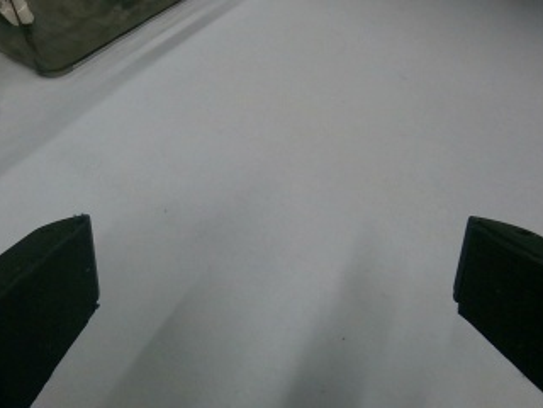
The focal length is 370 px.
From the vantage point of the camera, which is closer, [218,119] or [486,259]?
[486,259]

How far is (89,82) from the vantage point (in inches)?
7.18

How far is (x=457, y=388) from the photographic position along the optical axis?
0.120 m

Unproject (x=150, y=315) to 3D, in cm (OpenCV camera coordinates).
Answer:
(-4.0, 3.7, 11.8)

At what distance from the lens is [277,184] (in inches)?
6.30

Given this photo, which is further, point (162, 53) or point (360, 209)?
point (162, 53)

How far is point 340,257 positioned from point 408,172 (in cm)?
6.1

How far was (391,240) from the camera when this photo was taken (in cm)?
15.1

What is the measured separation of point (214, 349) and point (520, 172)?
168 mm

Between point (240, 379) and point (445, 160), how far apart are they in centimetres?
14.0

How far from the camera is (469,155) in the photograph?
0.190 metres

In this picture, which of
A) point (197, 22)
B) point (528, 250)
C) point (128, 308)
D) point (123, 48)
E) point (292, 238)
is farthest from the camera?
point (197, 22)

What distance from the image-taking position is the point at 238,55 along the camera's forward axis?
215mm

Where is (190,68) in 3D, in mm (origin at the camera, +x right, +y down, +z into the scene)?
(-45, -75, 201)

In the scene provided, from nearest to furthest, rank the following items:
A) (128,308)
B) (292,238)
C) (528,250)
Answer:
(528,250) → (128,308) → (292,238)

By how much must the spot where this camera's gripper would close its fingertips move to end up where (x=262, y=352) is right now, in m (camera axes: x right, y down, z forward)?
(-0.004, 0.041, 0.004)

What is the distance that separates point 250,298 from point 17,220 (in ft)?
0.302

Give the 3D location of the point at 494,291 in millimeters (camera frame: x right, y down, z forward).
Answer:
(45, 18, 78)

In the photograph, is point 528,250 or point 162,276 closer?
point 528,250

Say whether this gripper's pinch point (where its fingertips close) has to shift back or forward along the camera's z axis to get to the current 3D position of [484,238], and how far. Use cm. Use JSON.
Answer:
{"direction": "back", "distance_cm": 3.3}

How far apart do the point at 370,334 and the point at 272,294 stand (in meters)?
0.035

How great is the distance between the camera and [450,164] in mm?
184

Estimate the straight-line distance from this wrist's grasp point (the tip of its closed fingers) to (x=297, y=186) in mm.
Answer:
51

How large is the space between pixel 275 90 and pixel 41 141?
11.8cm

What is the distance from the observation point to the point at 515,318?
0.074 metres

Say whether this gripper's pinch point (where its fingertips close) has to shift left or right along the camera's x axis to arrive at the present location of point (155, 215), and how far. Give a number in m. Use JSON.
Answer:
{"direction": "left", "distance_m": 0.047}

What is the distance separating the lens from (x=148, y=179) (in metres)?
0.151
